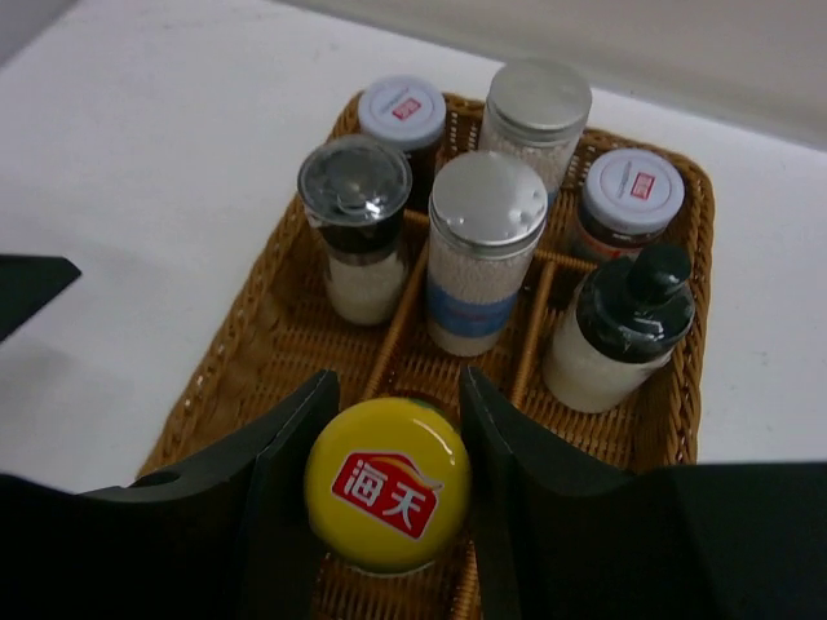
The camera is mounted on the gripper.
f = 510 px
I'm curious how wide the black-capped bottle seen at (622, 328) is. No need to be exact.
Close to 6 centimetres.
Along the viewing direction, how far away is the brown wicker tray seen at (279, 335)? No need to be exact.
Somewhere near 37 centimetres.
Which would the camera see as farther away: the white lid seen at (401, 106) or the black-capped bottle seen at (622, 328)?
The white lid sits farther back.
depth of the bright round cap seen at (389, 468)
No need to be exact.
Its depth is about 10 centimetres.
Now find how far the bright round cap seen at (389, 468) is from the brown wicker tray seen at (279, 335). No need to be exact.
Roughly 30 centimetres in a straight line.
